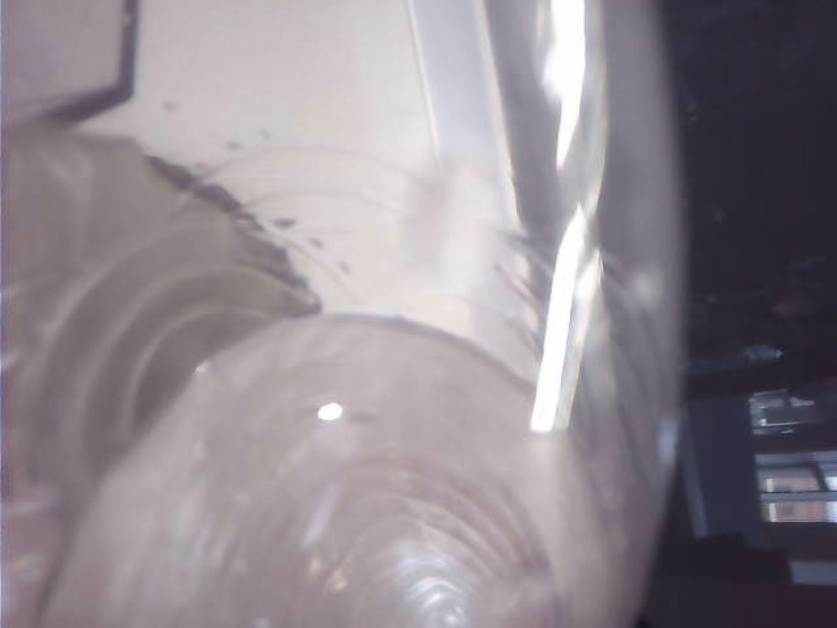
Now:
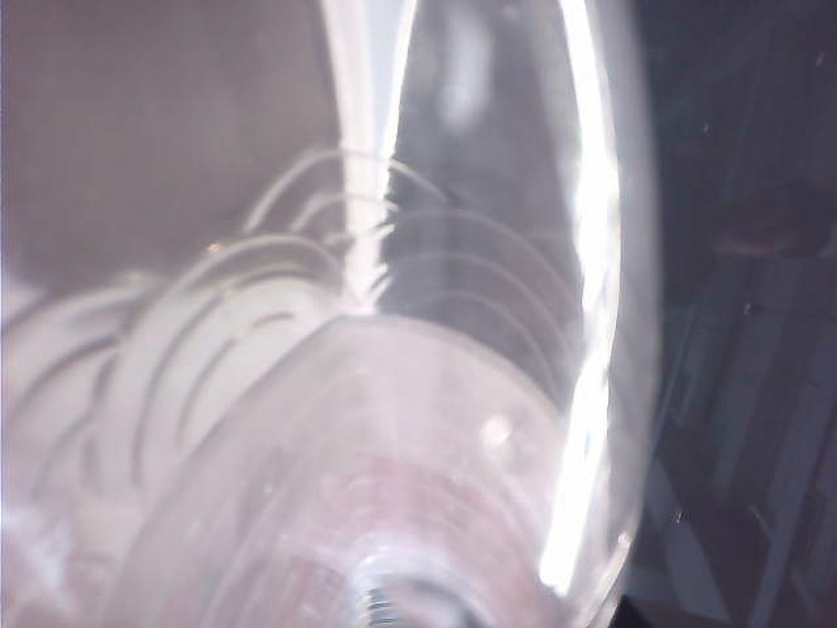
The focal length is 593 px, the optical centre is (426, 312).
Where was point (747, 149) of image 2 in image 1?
out of view
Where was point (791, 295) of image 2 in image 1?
out of view
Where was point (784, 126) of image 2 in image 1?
out of view
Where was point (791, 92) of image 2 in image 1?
out of view
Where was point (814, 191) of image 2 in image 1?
out of view
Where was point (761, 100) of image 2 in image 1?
out of view
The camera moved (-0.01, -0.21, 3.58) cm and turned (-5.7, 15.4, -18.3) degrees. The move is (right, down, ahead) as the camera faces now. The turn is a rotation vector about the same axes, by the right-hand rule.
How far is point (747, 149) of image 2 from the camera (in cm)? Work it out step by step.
In image 1: out of view, so can't triangulate
Depth ≈ 38.8 cm
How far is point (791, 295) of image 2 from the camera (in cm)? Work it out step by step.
In image 1: out of view, so can't triangulate
Depth ≈ 39.7 cm
